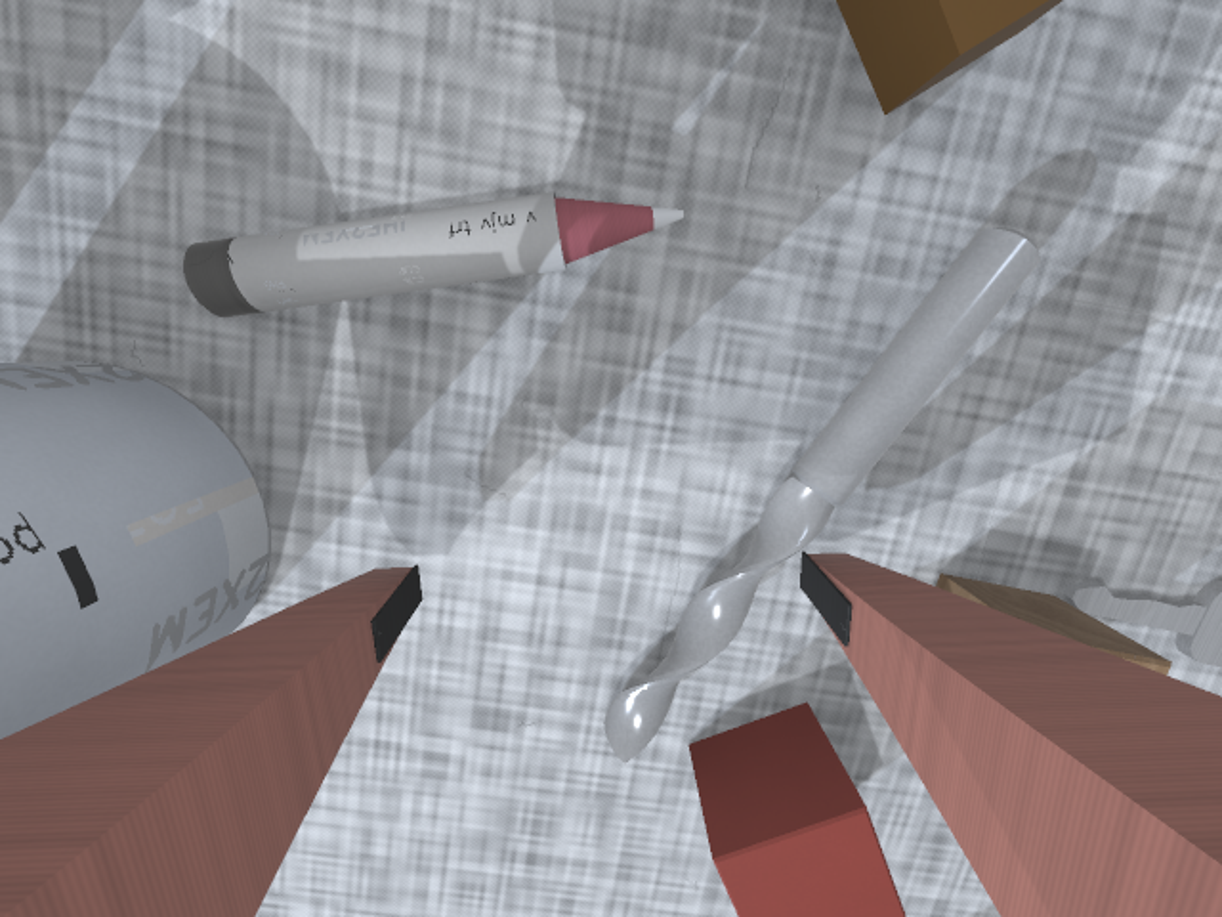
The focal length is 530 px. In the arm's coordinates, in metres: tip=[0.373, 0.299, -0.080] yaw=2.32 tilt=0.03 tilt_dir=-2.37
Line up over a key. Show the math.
Key: at (1159, 614)
Spot straight below the gripper: (610, 553)
Gap right in the picture ≈ 0.122 m
Gap up in the picture ≈ -0.018 m
Picture right, in the arm's axes = (cos(yaw), sin(yaw)) = (cos(2.32), sin(2.32)) = (-0.681, 0.732)
Picture up, in the arm's axes = (-sin(yaw), cos(yaw)) = (-0.732, -0.681)
Move = gap right * picture right + gap up * picture up = 0.122 * (-0.681, 0.732) + (-0.018) * (-0.732, -0.681) = (-0.070, 0.102) m
New position = tip + move = (0.373, 0.299) + (-0.070, 0.102) = (0.303, 0.401) m
Distance to move = sqrt((-0.070)^2 + 0.102^2) = 0.124 m
Already lined up (within 0.02 m)? 0.124 >= 0.02, so no
